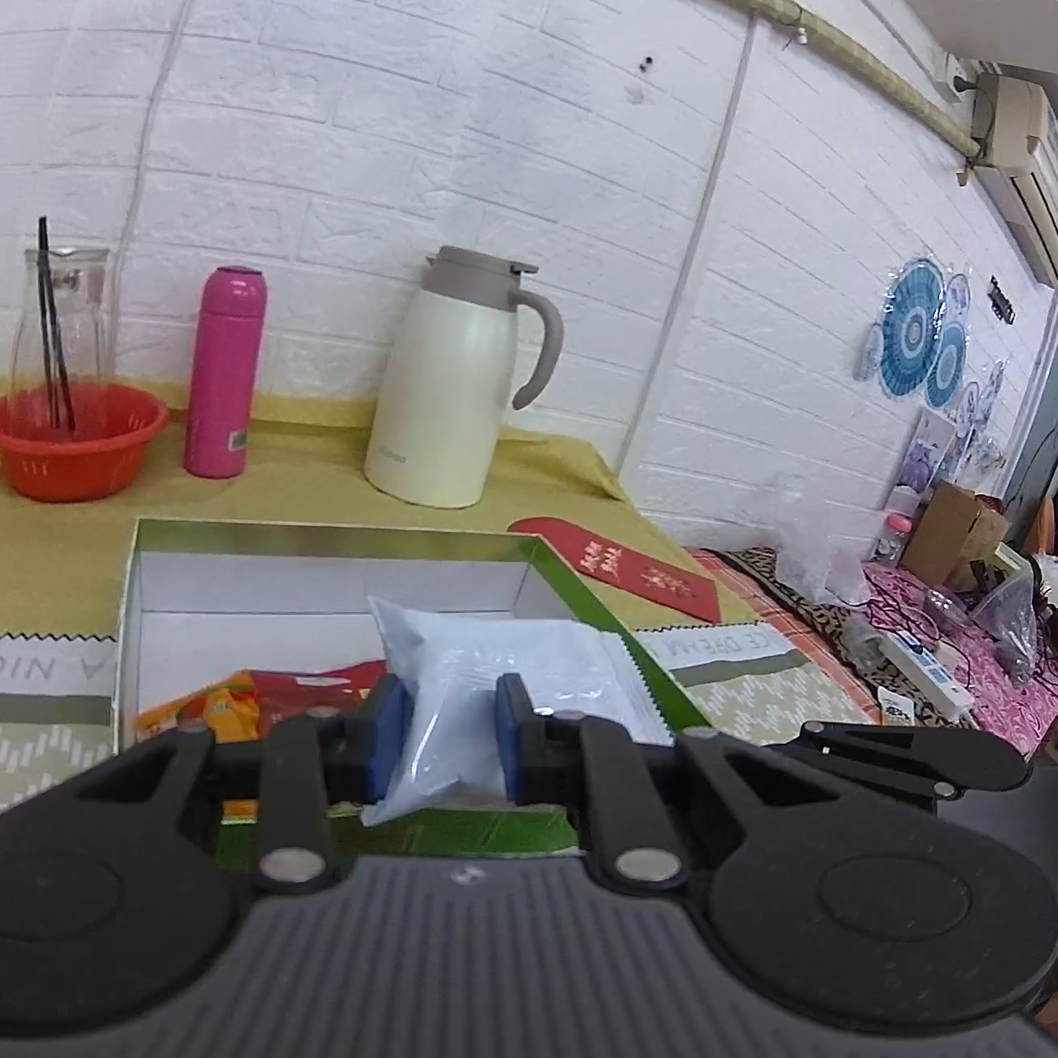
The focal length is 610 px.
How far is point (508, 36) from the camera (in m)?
0.493
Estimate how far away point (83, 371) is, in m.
0.420
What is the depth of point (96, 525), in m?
0.413
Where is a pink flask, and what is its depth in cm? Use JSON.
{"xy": [230, 325], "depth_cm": 48.7}
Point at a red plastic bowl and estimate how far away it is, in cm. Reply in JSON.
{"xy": [54, 472], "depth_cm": 39.8}
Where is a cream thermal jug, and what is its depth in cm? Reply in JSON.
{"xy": [443, 398], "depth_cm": 57.4}
